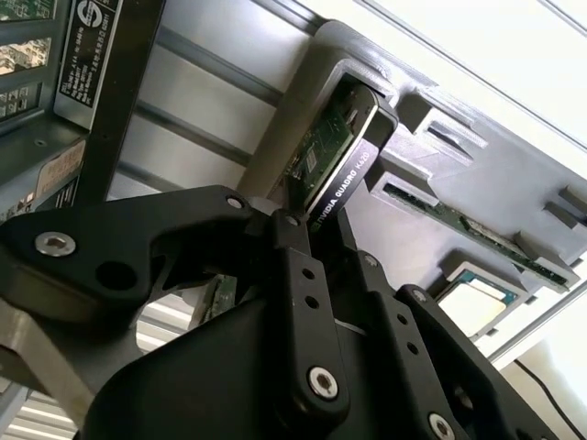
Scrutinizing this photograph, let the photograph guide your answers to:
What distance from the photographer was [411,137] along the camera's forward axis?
19.4 centimetres

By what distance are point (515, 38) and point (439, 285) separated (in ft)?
0.495

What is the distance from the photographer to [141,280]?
0.219 feet

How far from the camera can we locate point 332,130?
143mm

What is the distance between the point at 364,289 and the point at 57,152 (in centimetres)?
14.3

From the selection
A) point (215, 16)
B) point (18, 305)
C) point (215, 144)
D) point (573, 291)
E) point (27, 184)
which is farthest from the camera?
point (573, 291)

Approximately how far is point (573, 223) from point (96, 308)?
231 millimetres

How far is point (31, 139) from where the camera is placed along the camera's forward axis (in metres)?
0.153

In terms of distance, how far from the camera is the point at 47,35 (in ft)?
0.476

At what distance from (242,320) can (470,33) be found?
0.578 feet

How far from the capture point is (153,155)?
0.677ft

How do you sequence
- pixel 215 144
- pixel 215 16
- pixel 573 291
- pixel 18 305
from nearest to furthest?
1. pixel 18 305
2. pixel 215 16
3. pixel 215 144
4. pixel 573 291

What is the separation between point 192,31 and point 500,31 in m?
0.148

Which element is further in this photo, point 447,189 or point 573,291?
point 573,291

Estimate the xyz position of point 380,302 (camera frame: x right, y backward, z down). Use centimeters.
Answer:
(2.3, -9.7, 2.2)

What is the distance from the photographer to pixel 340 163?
0.128 meters

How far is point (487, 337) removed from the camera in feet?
0.937

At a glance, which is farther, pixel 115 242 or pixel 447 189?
pixel 447 189

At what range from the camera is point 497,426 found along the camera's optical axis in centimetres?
7.5

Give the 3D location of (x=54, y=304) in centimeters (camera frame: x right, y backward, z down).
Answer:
(-4.0, -6.0, 1.4)

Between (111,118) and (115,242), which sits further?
(111,118)

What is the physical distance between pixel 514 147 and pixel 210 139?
16.7 centimetres

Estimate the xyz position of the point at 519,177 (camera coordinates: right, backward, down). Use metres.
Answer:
(0.130, -0.206, -0.024)
